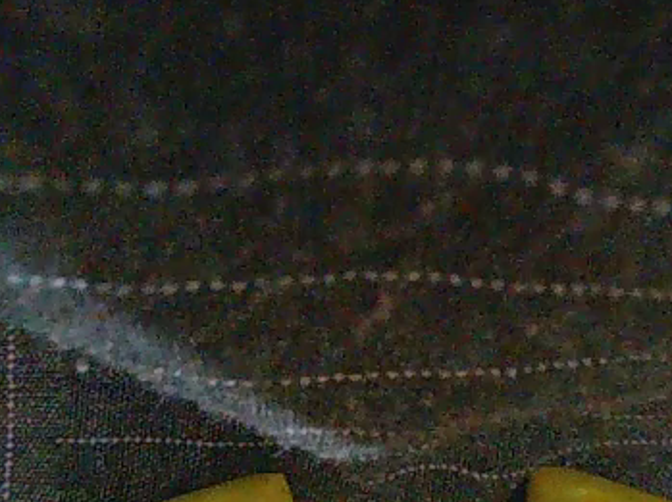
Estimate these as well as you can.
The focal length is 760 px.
Can you tell how far the surface at <51, 426> is from the camera? Reply in plain English.
The surface at <51, 426> is at a depth of 0.087 m.
Any idea how far the surface at <51, 426> is from the surface at <241, 452>? Reply in plain English.
The direct distance between the surface at <51, 426> and the surface at <241, 452> works out to 0.022 m.
What's the range from the camera to the surface at <203, 447>? Reply in plain English.
The surface at <203, 447> has a depth from the camera of 0.086 m.
Would you say the surface at <241, 452> sits under 0.05 m away from the camera?
No
Estimate the camera's range to the surface at <143, 464>. Reply in plain English.
The range from the camera to the surface at <143, 464> is 0.087 m.
